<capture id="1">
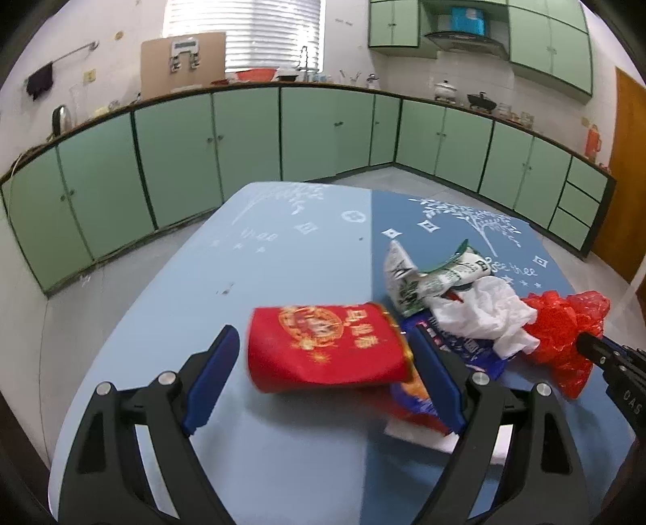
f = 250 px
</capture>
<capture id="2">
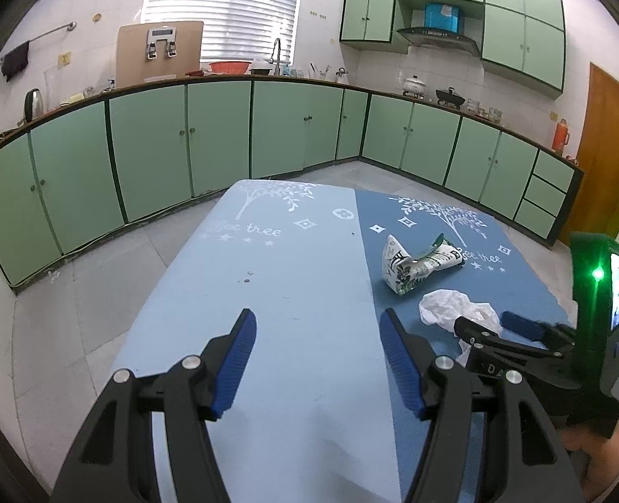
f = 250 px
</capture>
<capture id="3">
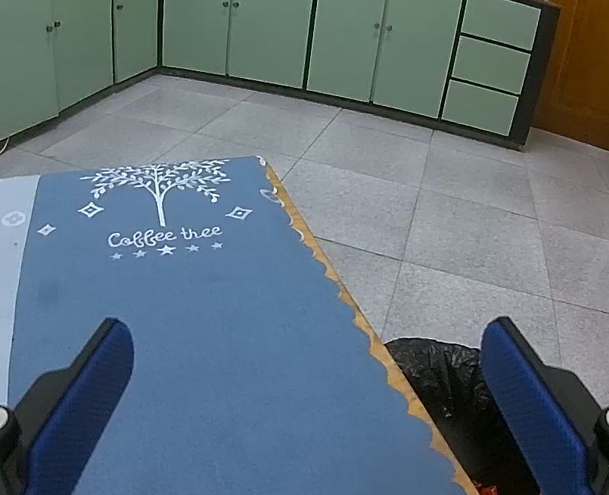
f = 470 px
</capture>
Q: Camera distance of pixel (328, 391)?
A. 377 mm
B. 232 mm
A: A
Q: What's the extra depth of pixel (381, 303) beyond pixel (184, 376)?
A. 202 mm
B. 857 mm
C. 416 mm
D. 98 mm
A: B
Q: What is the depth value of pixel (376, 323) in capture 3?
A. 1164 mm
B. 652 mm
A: A
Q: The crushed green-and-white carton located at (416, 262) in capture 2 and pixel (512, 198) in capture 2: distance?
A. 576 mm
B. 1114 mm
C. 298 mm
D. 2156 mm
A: D
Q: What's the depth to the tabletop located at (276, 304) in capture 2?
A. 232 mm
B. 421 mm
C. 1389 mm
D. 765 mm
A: A
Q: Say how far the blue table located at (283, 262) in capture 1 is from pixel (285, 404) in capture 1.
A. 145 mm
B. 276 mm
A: A
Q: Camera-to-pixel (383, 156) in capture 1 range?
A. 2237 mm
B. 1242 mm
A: A
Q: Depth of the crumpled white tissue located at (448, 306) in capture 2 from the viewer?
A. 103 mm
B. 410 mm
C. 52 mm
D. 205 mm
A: D
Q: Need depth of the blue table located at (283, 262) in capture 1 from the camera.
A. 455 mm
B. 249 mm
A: B
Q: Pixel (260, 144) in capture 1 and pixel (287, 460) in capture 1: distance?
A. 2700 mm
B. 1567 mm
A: B
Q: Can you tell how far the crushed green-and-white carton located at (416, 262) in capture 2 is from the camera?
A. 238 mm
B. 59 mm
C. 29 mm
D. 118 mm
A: A
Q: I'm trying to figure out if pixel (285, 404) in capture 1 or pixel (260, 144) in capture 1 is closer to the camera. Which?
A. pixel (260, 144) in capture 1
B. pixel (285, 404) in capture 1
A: B
